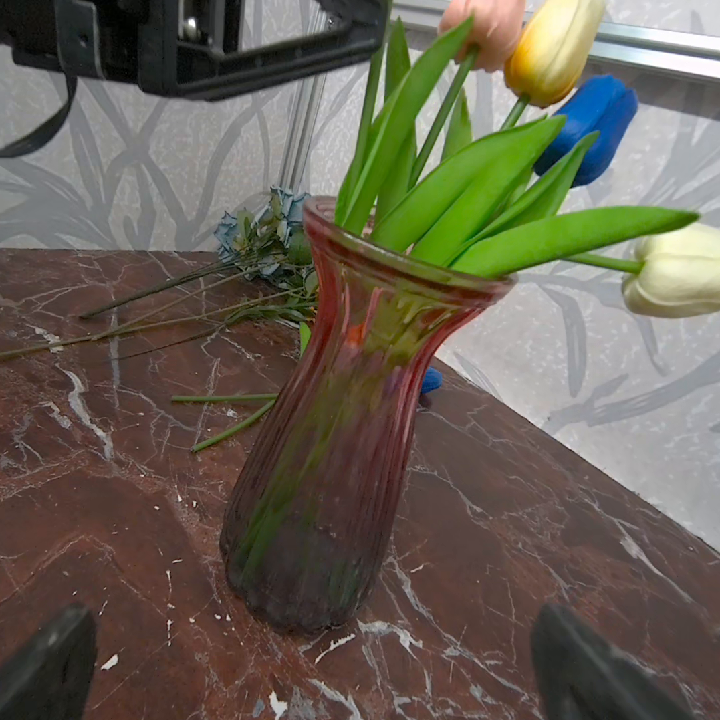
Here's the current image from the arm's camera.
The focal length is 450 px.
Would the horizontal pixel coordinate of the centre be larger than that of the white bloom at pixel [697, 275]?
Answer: No
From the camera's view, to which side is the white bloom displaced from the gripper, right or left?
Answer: Right
